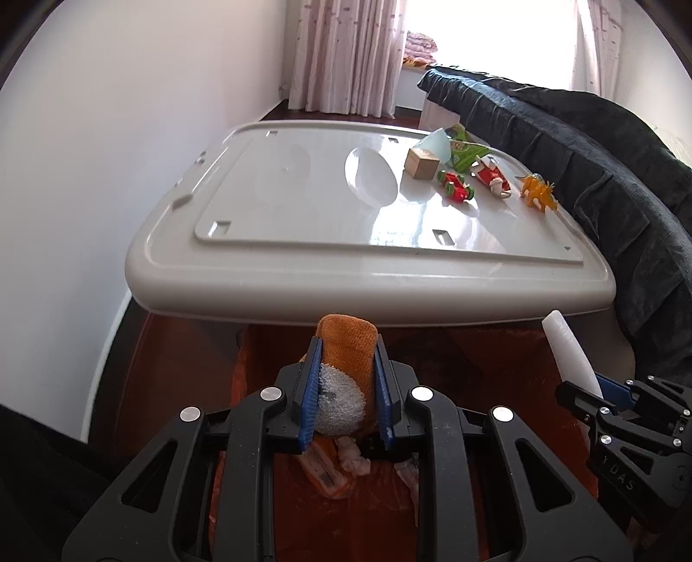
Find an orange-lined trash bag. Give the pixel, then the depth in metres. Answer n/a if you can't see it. <328, 509>, 0.308 m
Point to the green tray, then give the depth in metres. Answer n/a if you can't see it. n/a
